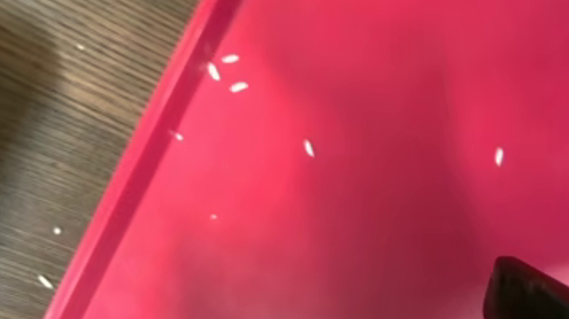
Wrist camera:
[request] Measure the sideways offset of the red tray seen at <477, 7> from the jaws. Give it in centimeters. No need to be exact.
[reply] 10 cm to the right
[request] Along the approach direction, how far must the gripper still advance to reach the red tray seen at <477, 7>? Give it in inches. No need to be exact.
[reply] around 5 in
